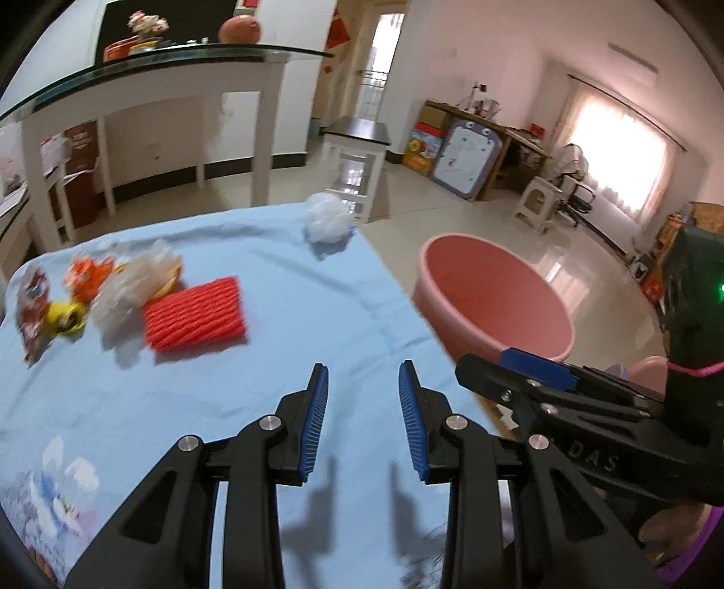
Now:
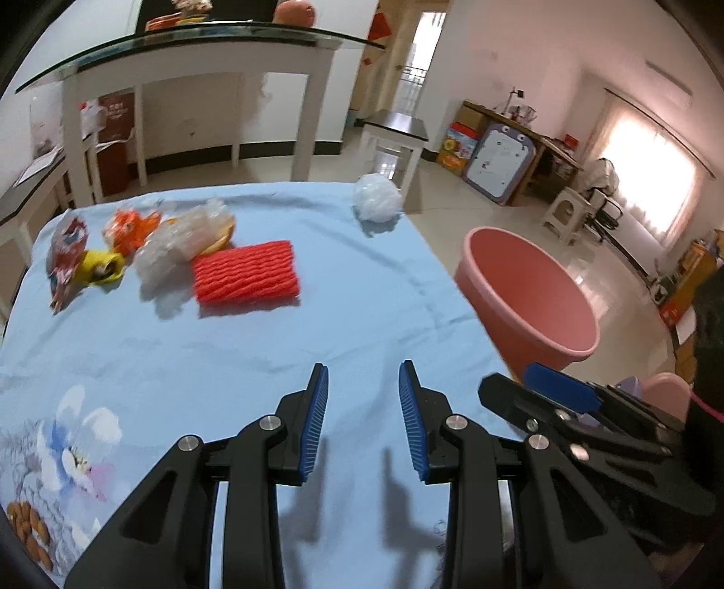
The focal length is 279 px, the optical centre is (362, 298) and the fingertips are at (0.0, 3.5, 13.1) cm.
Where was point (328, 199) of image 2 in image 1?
[278, 223]
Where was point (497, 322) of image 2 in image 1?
[457, 339]
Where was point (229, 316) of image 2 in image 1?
[182, 361]
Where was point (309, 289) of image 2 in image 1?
[259, 324]
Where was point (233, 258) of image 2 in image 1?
[180, 302]
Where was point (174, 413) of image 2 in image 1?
[140, 460]
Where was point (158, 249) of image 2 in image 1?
[108, 301]
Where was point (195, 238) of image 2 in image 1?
[142, 286]
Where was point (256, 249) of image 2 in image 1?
[202, 290]
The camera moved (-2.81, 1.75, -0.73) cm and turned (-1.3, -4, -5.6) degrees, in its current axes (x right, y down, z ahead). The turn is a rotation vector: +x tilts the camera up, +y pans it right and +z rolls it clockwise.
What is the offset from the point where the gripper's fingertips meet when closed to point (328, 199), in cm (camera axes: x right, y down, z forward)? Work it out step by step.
Match in image 1: (278, 223)
Lens distortion: too large to triangulate
Depth: about 33.7 cm
Right of the camera: about -4.3 cm
Down from the camera: about -12.6 cm
From the fingertips = (right, down, depth) - fingertips = (-4.3, -12.6, 33.7) - (0.0, 3.5, 13.1) = (-4.3, -16.1, 20.6) cm
Would closing now pinch that exact spot? no
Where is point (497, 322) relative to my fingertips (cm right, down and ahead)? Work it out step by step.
Match in image 1: (457, 339)
Lens distortion: too large to triangulate
Depth: about 24.0 cm
Right of the camera: about 12.6 cm
Down from the camera: about 2.2 cm
From the fingertips = (right, down, depth) - fingertips = (12.6, 2.2, 24.0) - (0.0, 3.5, 13.1) = (12.6, -1.3, 10.9) cm
Would closing now pinch that exact spot? no
